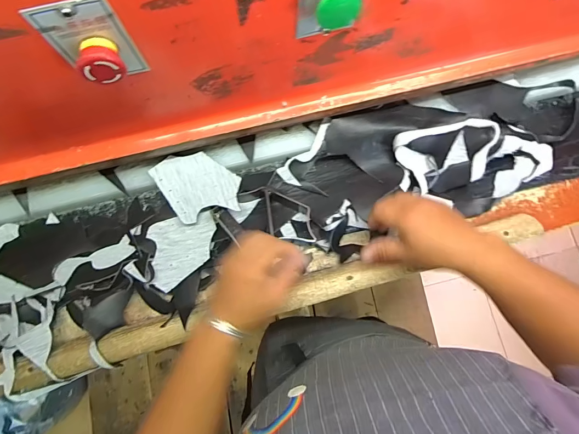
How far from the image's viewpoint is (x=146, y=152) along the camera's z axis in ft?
1.488

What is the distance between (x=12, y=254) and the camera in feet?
1.599

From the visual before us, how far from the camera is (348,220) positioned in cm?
50.8

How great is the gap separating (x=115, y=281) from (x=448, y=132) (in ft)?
1.735

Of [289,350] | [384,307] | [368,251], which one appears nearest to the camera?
[368,251]

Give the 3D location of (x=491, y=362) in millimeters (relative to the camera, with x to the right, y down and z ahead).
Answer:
(160, 115, 265)

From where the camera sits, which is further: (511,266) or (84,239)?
(84,239)

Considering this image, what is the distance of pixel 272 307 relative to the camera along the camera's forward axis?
38.2 cm

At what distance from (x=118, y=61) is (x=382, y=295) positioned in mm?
1311

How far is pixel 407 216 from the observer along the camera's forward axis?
1.232ft

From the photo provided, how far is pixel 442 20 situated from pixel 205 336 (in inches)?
23.07

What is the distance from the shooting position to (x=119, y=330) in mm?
453

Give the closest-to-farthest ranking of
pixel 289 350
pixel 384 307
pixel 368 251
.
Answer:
pixel 368 251
pixel 289 350
pixel 384 307

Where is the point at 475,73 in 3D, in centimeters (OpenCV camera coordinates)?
(27.0, -20.9, 48.6)

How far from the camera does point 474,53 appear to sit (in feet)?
1.860

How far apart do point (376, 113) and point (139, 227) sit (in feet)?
1.327

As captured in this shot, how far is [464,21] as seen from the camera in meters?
0.534

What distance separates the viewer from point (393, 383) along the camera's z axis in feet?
0.848

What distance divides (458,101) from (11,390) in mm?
733

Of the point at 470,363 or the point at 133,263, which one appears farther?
the point at 133,263

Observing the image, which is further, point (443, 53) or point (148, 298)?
point (443, 53)

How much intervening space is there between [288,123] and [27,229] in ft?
1.378

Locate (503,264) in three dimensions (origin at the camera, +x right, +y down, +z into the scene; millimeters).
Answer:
(221, 49, 346)
